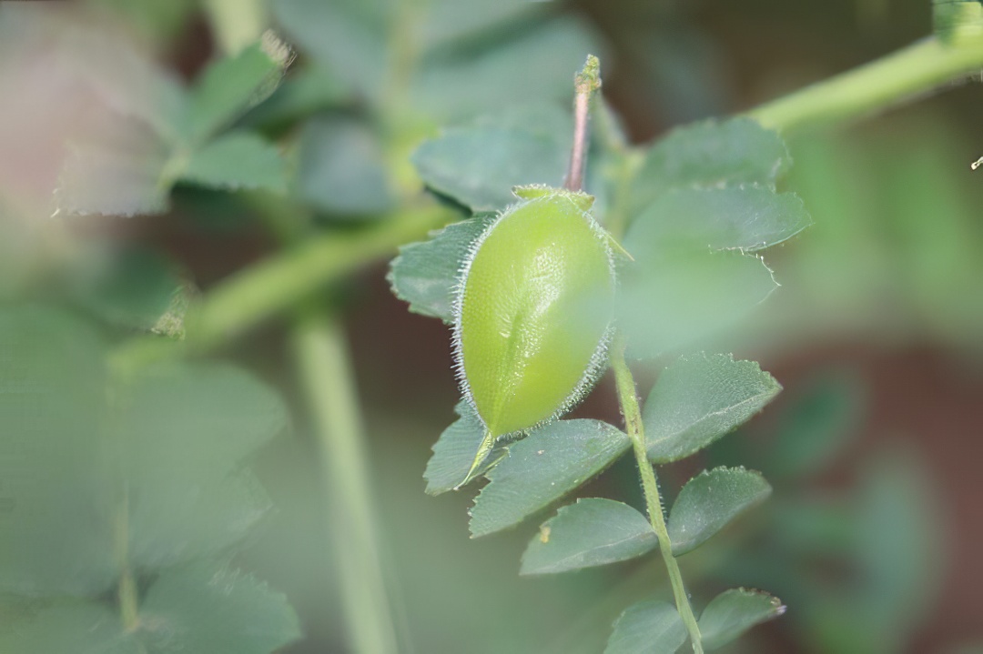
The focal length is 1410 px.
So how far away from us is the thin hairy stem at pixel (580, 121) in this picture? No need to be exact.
Close to 11 centimetres.
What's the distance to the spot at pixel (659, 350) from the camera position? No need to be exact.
Depth: 10 centimetres.
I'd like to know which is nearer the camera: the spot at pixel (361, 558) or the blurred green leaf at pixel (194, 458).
The blurred green leaf at pixel (194, 458) is closer.
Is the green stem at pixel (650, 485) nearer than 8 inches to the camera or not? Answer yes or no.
Yes
